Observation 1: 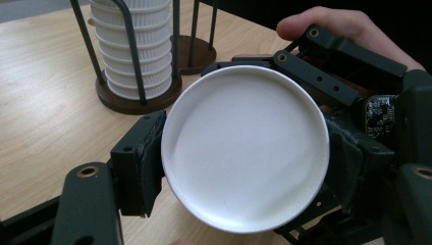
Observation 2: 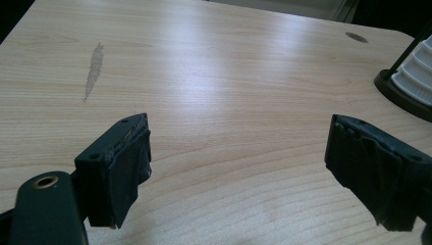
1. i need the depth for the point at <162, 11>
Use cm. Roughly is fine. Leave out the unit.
32
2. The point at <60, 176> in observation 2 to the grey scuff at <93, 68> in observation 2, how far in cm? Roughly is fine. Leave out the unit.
16
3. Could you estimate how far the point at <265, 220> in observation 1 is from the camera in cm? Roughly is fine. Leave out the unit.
8
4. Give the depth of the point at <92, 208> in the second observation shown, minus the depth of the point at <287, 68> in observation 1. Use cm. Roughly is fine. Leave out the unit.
-6
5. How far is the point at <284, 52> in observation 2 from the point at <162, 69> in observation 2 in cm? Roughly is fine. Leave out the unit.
19
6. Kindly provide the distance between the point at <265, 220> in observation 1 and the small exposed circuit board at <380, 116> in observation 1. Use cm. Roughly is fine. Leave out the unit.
8
